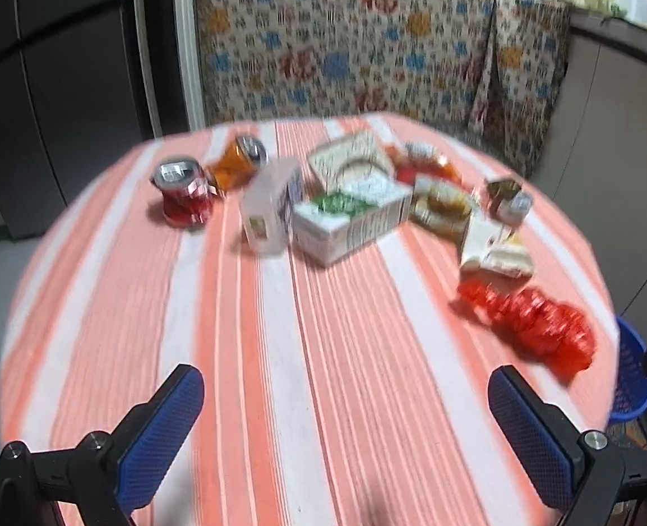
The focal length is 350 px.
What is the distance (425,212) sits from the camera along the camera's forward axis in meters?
0.35

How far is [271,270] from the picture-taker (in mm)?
308

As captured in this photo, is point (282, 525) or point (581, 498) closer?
point (581, 498)

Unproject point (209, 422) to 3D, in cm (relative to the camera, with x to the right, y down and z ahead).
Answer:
(-7.4, 10.1, 19.7)

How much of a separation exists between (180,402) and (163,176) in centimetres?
30.0

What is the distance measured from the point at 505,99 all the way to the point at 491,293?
93.7 cm

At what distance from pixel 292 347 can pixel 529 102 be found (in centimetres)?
101.6

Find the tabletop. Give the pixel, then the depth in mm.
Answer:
(250, 381), 222 mm

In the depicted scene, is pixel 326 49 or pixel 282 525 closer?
pixel 282 525

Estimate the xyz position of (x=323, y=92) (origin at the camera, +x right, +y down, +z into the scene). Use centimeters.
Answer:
(-0.7, -54.4, 101.2)

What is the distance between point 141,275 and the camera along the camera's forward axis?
286 millimetres

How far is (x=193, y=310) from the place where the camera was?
26.4cm

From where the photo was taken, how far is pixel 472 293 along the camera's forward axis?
0.872 feet

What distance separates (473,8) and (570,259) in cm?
102.6

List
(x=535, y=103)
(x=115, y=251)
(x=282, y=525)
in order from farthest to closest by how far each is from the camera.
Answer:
(x=535, y=103) → (x=115, y=251) → (x=282, y=525)

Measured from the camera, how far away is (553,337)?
0.674 feet

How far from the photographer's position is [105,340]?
0.750 feet

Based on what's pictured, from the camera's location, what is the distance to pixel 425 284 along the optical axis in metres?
0.31
